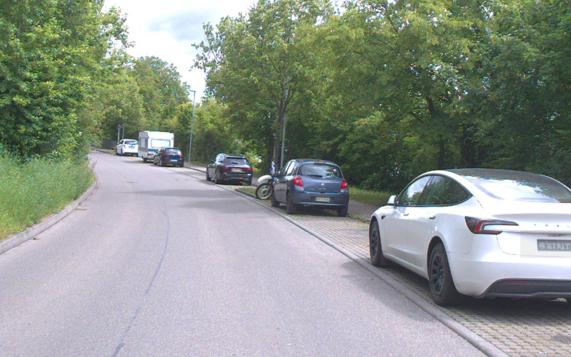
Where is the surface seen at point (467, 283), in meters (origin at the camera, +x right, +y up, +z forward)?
(1.86, -1.02, 7.25)

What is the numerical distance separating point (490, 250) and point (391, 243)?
300cm

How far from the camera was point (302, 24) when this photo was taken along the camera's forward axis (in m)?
27.5

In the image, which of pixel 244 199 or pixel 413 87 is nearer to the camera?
pixel 413 87

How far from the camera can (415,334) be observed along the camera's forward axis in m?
6.47

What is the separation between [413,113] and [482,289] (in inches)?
638

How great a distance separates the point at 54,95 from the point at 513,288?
16532mm

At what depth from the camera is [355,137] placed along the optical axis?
110 feet

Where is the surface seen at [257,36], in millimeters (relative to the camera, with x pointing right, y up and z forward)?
(-1140, 5413, 28025)

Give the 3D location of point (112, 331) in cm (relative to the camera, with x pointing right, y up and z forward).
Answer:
(-157, -133, 644)

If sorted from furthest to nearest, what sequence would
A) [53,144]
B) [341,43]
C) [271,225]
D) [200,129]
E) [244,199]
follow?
[200,129] > [244,199] > [53,144] > [341,43] > [271,225]

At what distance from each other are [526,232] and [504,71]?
9.13m

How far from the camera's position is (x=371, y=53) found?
67.3ft

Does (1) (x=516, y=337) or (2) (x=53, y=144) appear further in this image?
(2) (x=53, y=144)

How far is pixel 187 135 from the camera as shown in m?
67.1

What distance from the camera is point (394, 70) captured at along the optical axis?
797 inches

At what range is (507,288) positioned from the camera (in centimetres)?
701

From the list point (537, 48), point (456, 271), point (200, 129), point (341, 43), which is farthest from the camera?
point (200, 129)

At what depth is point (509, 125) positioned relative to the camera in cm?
1578

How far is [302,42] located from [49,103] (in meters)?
9.49

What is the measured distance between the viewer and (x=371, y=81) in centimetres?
2189

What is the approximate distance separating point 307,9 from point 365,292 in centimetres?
2060

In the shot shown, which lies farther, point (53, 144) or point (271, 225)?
point (53, 144)
